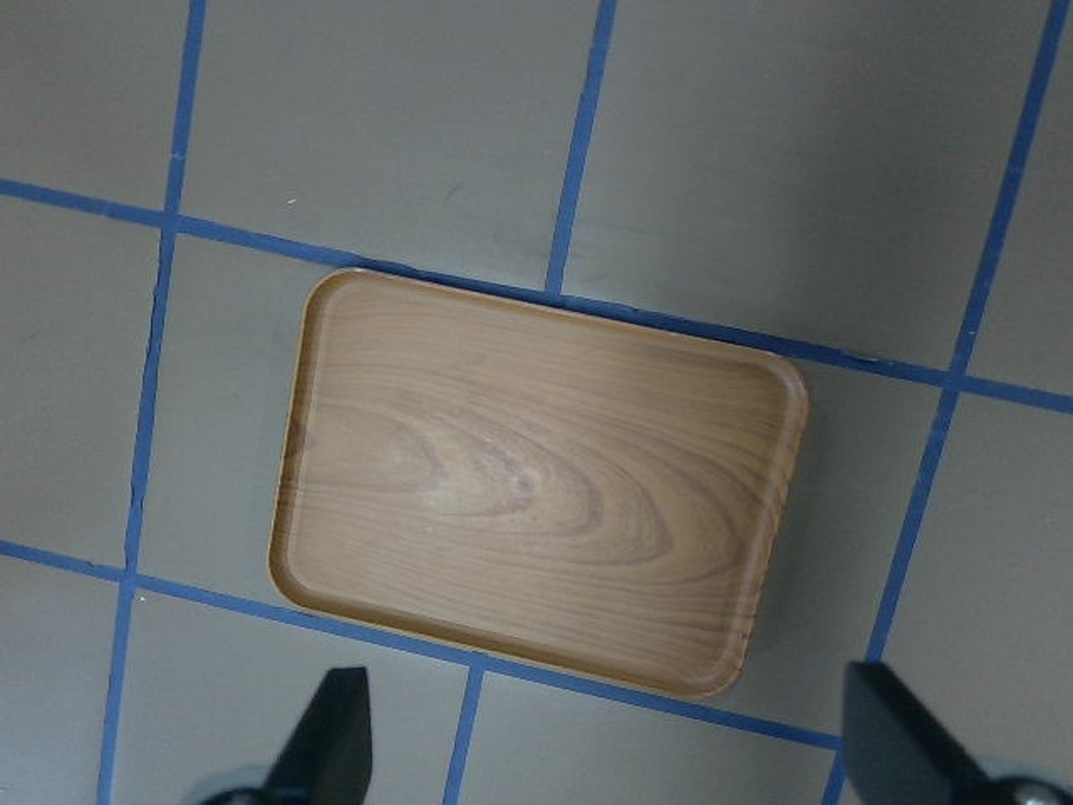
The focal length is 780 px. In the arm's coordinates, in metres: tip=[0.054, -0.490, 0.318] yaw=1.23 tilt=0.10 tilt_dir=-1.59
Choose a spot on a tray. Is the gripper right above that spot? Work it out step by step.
Tray: at (539, 485)
Going straight down, the gripper lands at: (611, 427)
Error right in the image: about -0.045 m
Error up in the image: about -0.036 m
Image right, in the arm's axes = (cos(yaw), sin(yaw)) = (cos(1.23), sin(1.23)) = (0.334, 0.942)
Image up, in the arm's axes = (-sin(yaw), cos(yaw)) = (-0.942, 0.334)
Move = error right * image right + error up * image up = -0.045 * (0.334, 0.942) + (-0.036) * (-0.942, 0.334) = (0.019, -0.054) m
Goal = tip + move = (0.054, -0.490) + (0.019, -0.054) = (0.073, -0.544) m
Length of the move = sqrt(0.019^2 + (-0.054)^2) = 0.057 m
Lined up (within 0.02 m)? 0.057 >= 0.02, so no
